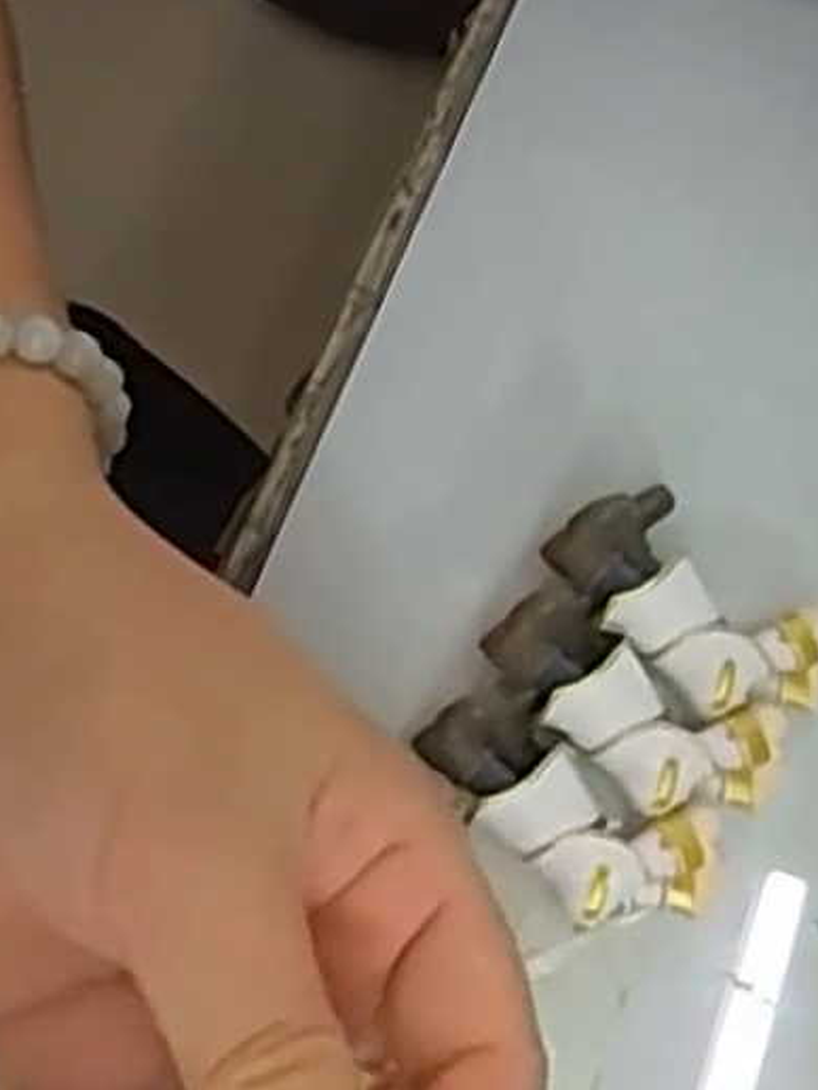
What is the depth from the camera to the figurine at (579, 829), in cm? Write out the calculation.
Edge pixels: (416, 746), (709, 878)
Actual size across the view ~ 5.0 cm
Apparent size = sqrt((709 - 416)**2 + (878 - 746)**2) = 321 px
Focal length ~ 1590 px
Depth = focal length * actual size / apparent size = 1590 * 5.0 / 321 = 24.8 cm
